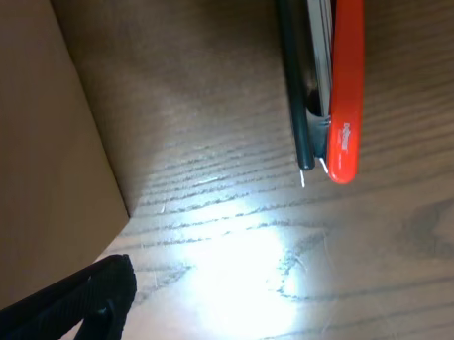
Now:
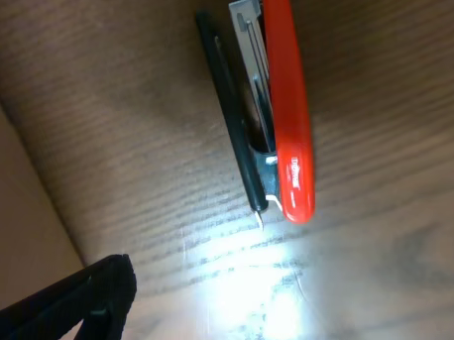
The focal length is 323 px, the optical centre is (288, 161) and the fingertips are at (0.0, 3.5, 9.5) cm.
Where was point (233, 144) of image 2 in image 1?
[291, 104]
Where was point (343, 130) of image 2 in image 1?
[386, 104]
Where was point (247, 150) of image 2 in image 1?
[303, 111]
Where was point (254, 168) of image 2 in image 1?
[307, 129]
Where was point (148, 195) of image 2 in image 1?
[196, 146]
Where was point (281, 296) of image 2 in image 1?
[305, 254]
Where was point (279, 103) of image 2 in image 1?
[341, 71]
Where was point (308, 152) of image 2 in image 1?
[358, 119]
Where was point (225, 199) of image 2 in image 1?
[268, 157]
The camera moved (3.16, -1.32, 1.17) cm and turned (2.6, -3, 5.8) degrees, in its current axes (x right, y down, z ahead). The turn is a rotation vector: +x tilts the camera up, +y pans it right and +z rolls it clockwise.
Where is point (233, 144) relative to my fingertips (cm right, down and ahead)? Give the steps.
In image 1: (291, 104)
Lens distortion: small
With the camera's turn undone = (291, 104) rotated by (-2.6, 3, -5.8) degrees = (303, 118)
Parallax in x = 303 - 233 = 70 px
Pixels from centre = 303 - 288 = 15 px
Depth = (focal length * move right - pixels from centre * move ahead) / parallax = (323 * 3.16 - 15 * 1.17) / 70 = (1020.68 - 17.55) / 70 = 1003.13 / 70 = 14.3 cm
Right of the camera = (x - centre x) * depth / focal length = (233 - 288) * 14.3 / 323 = -2.4 cm
Down from the camera = (y - centre y) * depth / focal length = (144 - 161) * 14.3 / 323 = -0.8 cm
From the fingertips = (right, down, depth) - fingertips = (-2.4, -0.8, 14.3) - (0.0, 3.5, 9.5) = (-2.4, -4.3, 4.8) cm
Is that point where the fingertips would close? no
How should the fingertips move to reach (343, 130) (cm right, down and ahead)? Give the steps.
In image 1: (386, 104)
Lens distortion: small
With the camera's turn undone = (386, 104) rotated by (-2.6, 3, -5.8) degrees = (398, 108)
Parallax in x = 398 - 343 = 55 px
Pixels from centre = 398 - 288 = 110 px
Depth = (focal length * move right - pixels from centre * move ahead) / parallax = (323 * 3.16 - 110 * 1.17) / 55 = (1020.68 - 128.7) / 55 = 891.98 / 55 = 16.2 cm
Right of the camera = (x - centre x) * depth / focal length = (343 - 288) * 16.2 / 323 = 2.8 cm
Down from the camera = (y - centre y) * depth / focal length = (130 - 161) * 16.2 / 323 = -1.6 cm
From the fingertips = (right, down, depth) - fingertips = (2.8, -1.6, 16.2) - (0.0, 3.5, 9.5) = (2.8, -5.1, 6.7) cm
Is that point where the fingertips would close? no
